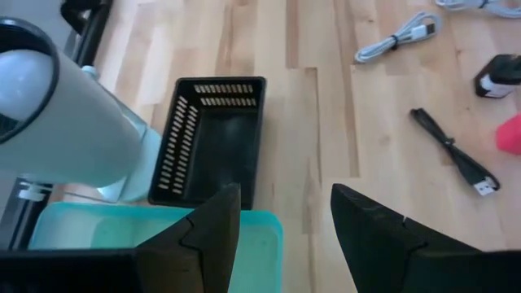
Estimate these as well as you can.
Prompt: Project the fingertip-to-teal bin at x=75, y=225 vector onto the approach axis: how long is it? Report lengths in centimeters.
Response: ~18.3 centimetres

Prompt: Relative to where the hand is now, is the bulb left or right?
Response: left

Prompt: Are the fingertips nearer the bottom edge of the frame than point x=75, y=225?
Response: no

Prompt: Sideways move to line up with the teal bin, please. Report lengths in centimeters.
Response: left by 25.0 centimetres

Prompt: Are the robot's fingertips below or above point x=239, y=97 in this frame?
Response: below

